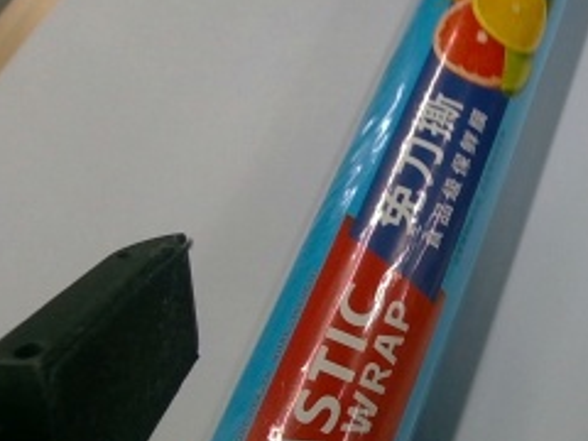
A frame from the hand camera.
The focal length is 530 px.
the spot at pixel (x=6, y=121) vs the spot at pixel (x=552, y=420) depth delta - 204 millimeters
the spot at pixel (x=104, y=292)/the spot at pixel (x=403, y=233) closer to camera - the spot at pixel (x=104, y=292)
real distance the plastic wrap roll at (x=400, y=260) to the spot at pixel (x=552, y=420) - 79 millimeters
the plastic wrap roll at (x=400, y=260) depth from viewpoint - 152 millimeters
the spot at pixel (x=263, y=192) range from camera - 256 millimeters
